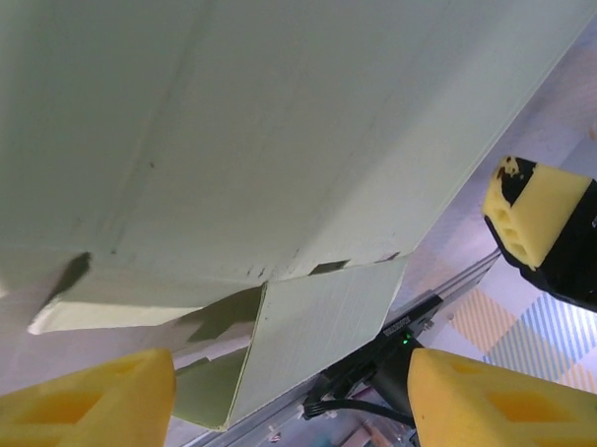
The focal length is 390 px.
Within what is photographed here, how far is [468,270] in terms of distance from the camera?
0.491 m

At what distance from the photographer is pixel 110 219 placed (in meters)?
0.071

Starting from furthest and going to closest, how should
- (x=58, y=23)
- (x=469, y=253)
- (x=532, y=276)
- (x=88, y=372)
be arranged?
1. (x=469, y=253)
2. (x=532, y=276)
3. (x=88, y=372)
4. (x=58, y=23)

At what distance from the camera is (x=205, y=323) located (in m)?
0.140

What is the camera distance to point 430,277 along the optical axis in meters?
0.356

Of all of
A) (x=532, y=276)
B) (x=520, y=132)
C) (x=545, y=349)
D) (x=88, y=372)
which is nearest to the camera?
(x=88, y=372)

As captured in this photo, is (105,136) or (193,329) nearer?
(105,136)

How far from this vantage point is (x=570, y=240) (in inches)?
8.53

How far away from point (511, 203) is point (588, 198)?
1.99 inches

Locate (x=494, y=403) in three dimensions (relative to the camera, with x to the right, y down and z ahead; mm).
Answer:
(35, 32, 70)

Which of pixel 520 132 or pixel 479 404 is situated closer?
pixel 479 404

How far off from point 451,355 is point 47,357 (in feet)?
0.327

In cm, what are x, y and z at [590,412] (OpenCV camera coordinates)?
(4.7, 3.0, 6.3)

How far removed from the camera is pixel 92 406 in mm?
67

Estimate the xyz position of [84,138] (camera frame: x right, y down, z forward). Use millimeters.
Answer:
(-34, -14, 60)

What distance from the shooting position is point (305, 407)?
31.3 centimetres

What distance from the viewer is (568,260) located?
21.8cm

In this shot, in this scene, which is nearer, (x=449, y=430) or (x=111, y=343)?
(x=449, y=430)

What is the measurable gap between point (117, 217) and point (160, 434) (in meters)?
0.049

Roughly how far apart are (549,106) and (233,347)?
10.49 inches

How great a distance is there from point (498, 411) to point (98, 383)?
7.4 centimetres

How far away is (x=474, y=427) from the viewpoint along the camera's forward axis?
0.063 meters

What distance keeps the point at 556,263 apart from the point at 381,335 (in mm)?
174
